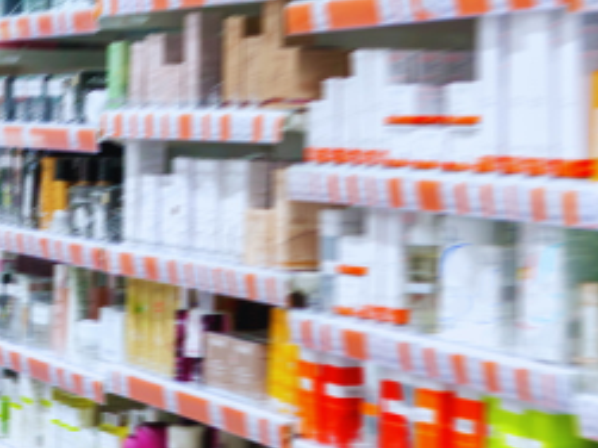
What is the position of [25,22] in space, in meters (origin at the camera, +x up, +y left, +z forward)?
(0.54, 0.74, 3.89)

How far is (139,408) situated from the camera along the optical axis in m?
3.74

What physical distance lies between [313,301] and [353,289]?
21 cm

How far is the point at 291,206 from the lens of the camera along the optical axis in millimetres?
3048

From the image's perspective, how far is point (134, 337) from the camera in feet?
11.8

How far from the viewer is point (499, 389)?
8.11ft

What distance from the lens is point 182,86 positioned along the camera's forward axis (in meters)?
3.35

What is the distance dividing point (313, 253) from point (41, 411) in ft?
4.03

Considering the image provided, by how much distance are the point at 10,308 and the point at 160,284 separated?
0.83 m

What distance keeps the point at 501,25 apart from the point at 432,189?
0.30 m

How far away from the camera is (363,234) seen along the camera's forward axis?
2951 mm

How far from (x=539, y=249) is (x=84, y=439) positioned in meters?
1.65

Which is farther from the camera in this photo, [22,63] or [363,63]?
[22,63]

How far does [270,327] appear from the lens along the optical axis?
135 inches

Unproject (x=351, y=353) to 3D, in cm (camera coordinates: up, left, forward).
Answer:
(-24, -9, 278)

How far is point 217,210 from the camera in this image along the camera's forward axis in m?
3.27

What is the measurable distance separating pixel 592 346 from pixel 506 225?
34 cm

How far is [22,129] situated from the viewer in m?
3.93

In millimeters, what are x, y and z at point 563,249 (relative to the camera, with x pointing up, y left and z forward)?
(-38, -417, 2461)

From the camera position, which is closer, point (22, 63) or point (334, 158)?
point (334, 158)
